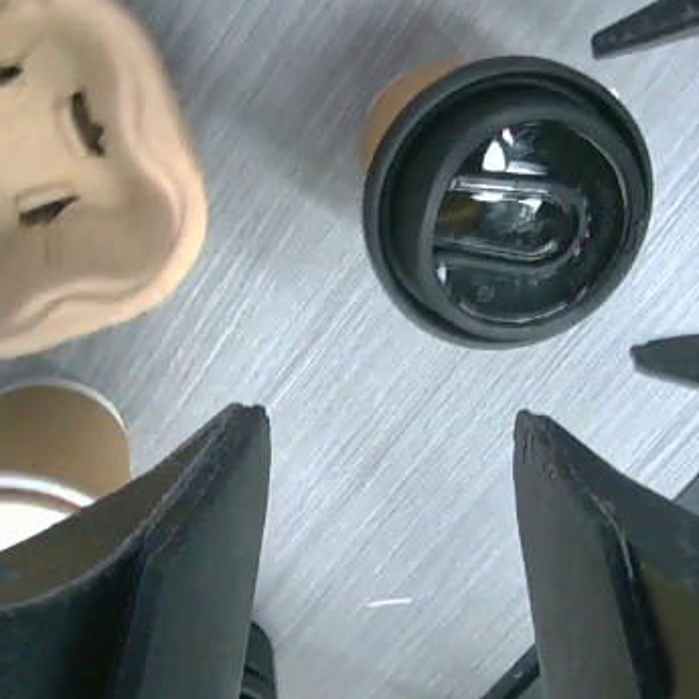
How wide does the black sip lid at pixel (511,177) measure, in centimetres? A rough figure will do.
8 cm wide.
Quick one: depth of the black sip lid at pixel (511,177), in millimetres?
Somewhere near 222 mm.
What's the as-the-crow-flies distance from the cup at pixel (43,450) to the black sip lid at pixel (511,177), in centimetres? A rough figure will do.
I'd say 18 cm.
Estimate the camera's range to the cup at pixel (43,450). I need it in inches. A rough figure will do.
That's 11 in.
